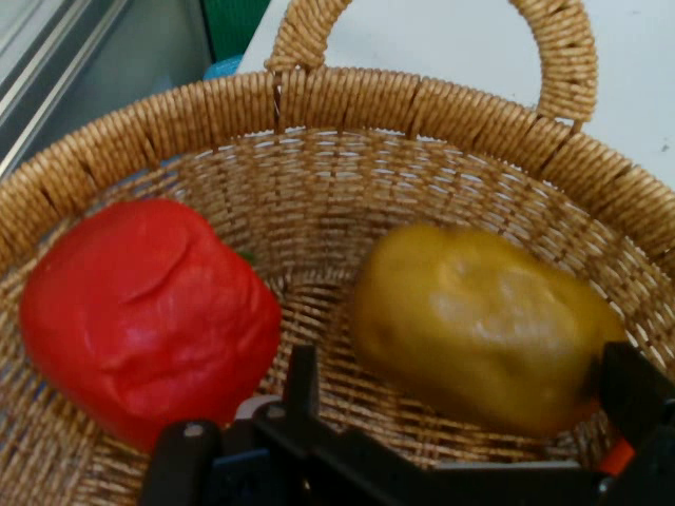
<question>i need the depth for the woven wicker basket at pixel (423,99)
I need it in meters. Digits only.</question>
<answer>0.219</answer>
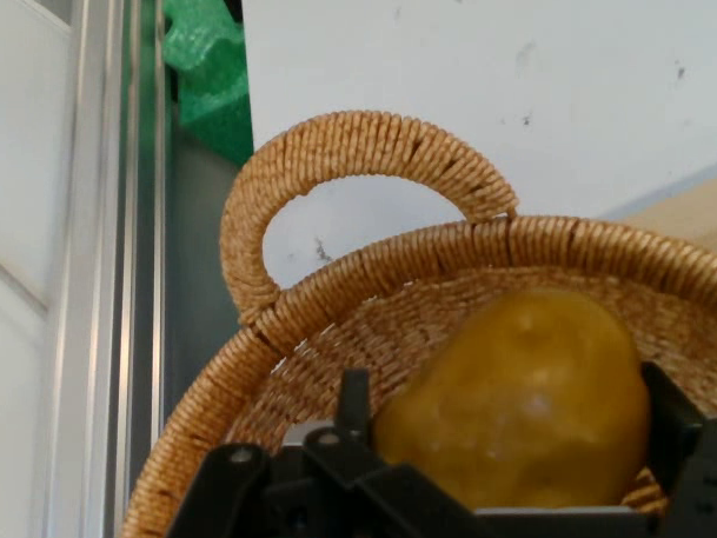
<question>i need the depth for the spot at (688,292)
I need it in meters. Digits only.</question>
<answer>0.205</answer>
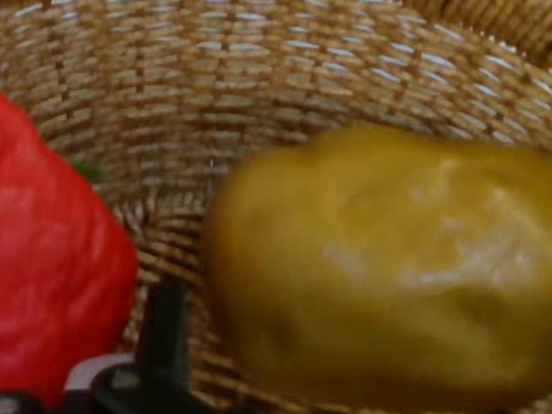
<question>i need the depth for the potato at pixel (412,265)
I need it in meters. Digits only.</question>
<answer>0.187</answer>
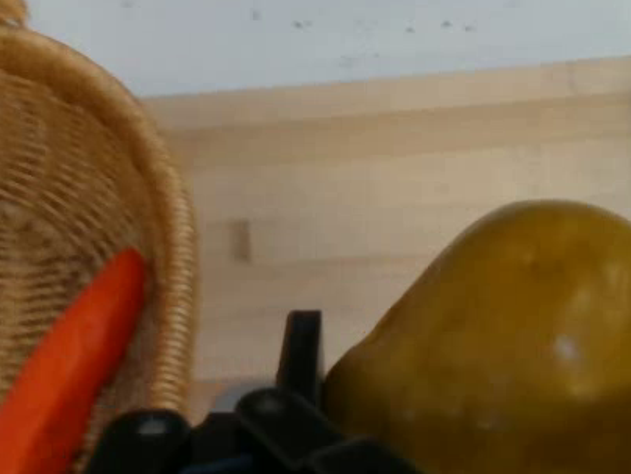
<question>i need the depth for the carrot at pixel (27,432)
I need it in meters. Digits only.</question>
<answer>0.315</answer>
